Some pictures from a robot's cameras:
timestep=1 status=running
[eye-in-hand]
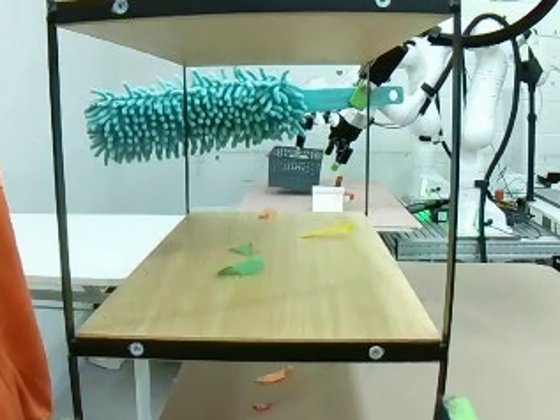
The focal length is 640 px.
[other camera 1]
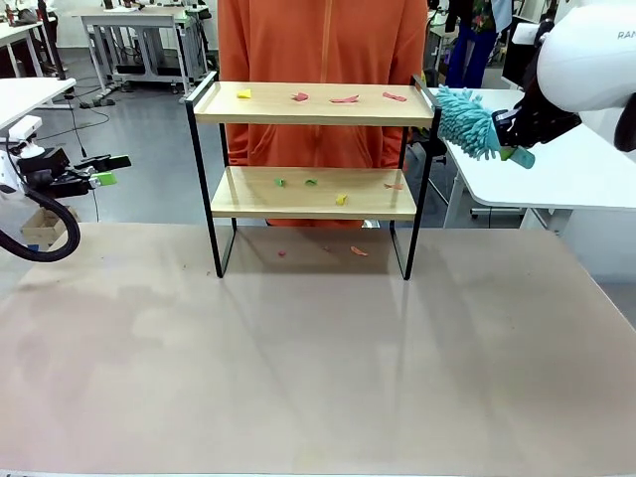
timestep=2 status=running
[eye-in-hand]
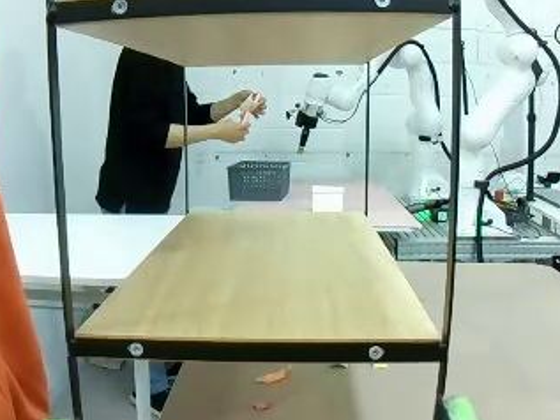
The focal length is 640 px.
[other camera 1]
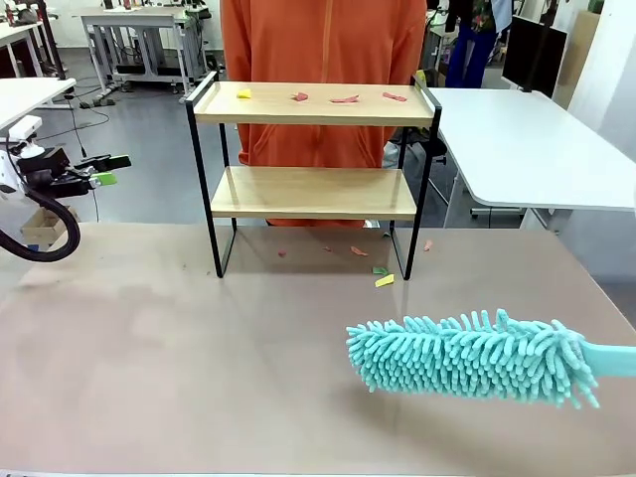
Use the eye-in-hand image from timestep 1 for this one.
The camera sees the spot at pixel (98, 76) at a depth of 3.279 m.
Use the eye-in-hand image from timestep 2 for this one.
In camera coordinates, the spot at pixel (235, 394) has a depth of 0.608 m.
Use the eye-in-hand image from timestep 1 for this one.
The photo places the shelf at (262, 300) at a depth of 0.384 m.
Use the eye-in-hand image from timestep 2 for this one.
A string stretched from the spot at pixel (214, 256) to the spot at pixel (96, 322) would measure 0.161 m.
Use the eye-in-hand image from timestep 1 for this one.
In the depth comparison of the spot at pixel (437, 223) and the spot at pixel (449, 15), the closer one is the spot at pixel (449, 15).
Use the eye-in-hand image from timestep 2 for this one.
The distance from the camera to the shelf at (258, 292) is 0.405 m.
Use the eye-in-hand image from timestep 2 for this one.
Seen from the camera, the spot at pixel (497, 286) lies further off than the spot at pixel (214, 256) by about 0.491 m.
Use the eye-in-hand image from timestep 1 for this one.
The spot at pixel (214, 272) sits 0.448 m from the camera.
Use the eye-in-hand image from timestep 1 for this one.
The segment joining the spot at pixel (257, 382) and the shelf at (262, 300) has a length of 0.283 m.
